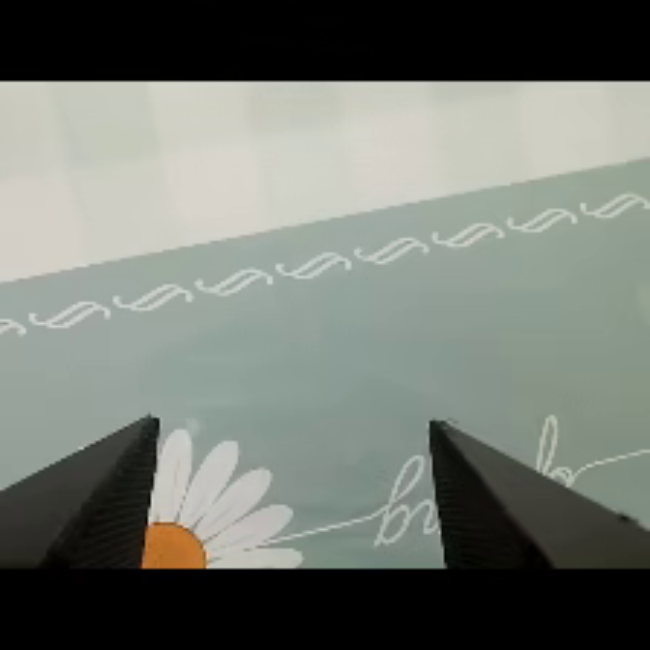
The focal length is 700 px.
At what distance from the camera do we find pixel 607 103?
31.1cm

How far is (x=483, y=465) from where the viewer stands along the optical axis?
99 millimetres

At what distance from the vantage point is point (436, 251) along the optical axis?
30.7 centimetres

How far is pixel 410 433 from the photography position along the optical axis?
31.1 cm

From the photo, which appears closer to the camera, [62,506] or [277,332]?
[62,506]

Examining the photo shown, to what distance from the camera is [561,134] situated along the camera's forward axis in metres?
0.309

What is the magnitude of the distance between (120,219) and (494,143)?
16.5cm

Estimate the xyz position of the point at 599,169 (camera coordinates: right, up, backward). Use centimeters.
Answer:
(13.3, 7.5, -31.3)

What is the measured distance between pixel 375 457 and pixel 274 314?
7.8 cm

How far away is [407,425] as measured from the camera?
311 mm

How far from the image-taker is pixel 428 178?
0.303m

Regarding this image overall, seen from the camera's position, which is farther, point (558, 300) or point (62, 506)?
point (558, 300)

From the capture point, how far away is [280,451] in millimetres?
304

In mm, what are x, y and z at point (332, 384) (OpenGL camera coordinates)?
(13, -21, -305)

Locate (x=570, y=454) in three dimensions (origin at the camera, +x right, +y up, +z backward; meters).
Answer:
(0.124, -0.055, -0.322)

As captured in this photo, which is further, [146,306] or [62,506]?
[146,306]

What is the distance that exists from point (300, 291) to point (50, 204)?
0.357 ft

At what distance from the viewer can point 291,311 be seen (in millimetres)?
301

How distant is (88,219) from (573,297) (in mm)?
215

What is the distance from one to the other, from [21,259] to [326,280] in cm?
12.6

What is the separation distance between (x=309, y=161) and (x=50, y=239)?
11.2 cm
